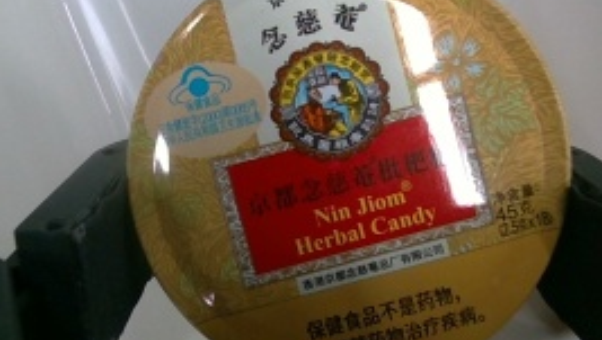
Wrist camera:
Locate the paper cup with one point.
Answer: No paper cup in view.
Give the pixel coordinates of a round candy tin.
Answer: (348, 165)
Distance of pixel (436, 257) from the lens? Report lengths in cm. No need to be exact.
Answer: 7
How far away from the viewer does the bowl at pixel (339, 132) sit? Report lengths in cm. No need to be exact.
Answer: No bowl in this image.
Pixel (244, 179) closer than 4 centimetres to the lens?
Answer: No.
